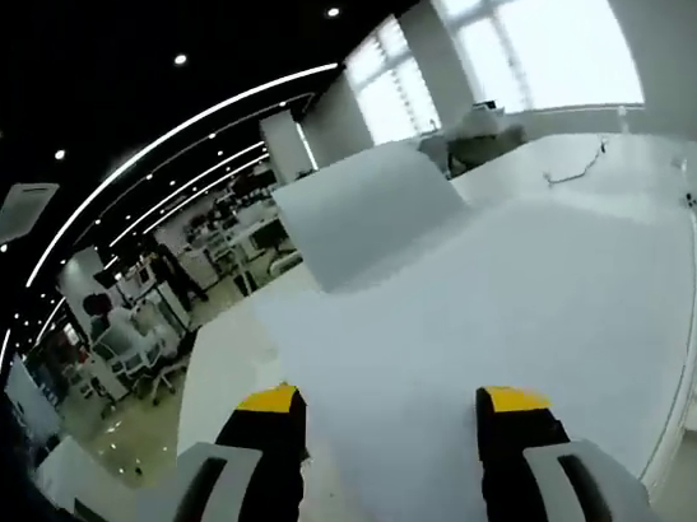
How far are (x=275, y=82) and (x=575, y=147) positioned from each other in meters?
3.947

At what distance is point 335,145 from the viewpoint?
552.2 centimetres

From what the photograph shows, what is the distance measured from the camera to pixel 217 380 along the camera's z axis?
0.519 meters

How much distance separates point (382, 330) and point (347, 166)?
24.4cm

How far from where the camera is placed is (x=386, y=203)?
33.0 cm

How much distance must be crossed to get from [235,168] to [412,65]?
4.378 metres

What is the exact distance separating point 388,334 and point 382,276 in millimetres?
88

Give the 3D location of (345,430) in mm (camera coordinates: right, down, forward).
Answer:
(-4, 96, 131)

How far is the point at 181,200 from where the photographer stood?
508.0cm

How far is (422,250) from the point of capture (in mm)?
282

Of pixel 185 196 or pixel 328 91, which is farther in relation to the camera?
pixel 185 196

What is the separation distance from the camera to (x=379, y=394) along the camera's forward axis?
0.145 m

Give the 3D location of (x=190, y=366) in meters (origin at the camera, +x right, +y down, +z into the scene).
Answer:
(-0.470, 0.295, 0.640)

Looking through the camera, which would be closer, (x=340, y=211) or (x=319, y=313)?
(x=319, y=313)

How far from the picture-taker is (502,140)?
1.882 meters

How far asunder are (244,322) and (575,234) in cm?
77.9

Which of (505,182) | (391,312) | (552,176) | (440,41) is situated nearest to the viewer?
(391,312)

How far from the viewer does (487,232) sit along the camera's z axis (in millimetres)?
251

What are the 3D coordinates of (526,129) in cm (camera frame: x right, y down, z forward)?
(164.6, -128.8, 191.9)

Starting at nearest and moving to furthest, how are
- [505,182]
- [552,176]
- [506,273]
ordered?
[506,273] < [552,176] < [505,182]

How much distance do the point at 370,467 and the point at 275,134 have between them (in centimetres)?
576.1

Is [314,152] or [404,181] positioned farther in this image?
[314,152]

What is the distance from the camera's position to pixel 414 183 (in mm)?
345
